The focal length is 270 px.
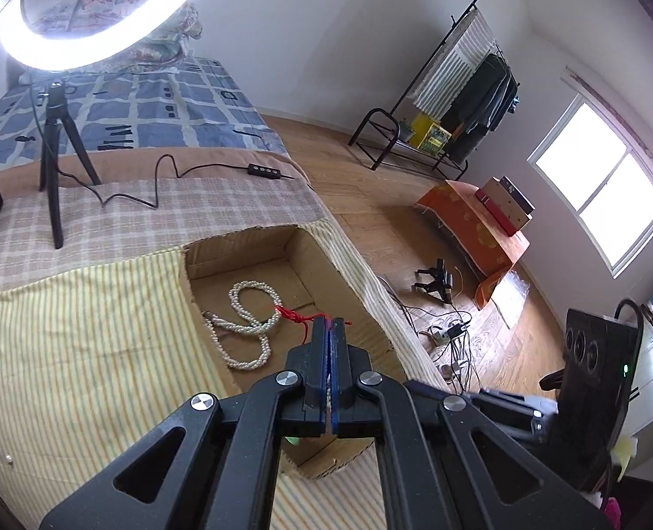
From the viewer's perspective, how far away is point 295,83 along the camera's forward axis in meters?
1.465

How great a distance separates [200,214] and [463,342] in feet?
3.614

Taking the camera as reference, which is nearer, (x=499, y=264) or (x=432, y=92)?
(x=499, y=264)

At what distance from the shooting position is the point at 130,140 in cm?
40.0

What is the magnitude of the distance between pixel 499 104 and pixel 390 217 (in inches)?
58.58

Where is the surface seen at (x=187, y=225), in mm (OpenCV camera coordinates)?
(-197, -54, 343)

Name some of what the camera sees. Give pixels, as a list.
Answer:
- red cord necklace [295,315]

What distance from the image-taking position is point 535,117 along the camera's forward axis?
1.965 metres

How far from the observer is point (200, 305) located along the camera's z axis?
0.908 feet

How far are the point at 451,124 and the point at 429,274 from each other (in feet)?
5.446

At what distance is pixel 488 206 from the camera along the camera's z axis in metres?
1.574

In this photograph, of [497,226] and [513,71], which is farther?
[513,71]

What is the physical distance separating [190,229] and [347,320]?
0.810 ft

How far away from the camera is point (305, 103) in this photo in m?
1.640

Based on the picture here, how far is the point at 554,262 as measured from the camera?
87.65 inches

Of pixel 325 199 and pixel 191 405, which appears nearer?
pixel 191 405

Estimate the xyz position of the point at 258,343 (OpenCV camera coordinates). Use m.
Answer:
(-0.076, 0.088, 0.287)

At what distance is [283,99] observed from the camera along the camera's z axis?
5.031 ft
